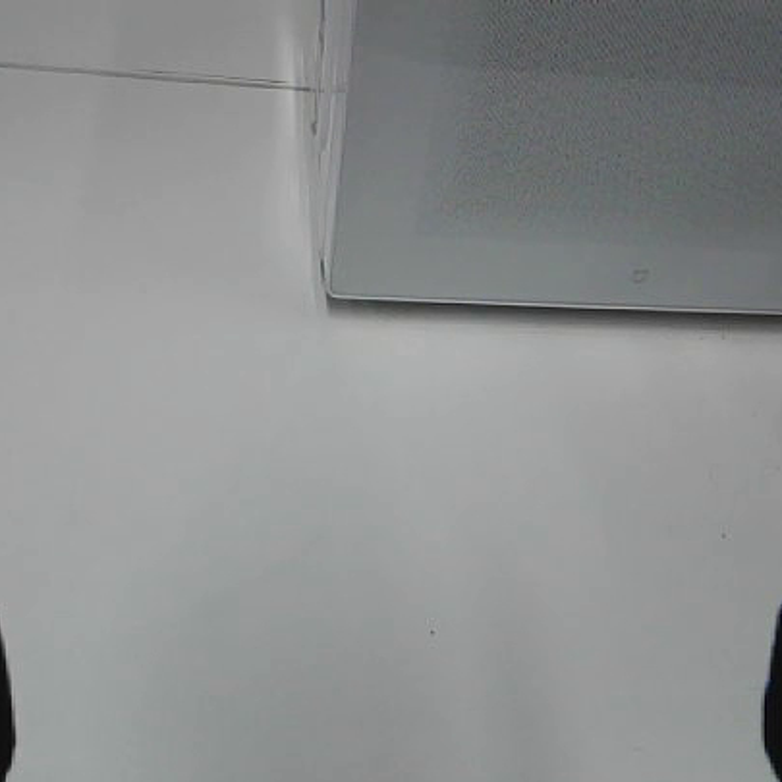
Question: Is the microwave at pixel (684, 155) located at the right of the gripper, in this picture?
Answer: yep

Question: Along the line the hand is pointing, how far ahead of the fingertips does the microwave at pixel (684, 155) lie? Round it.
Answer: 39 cm

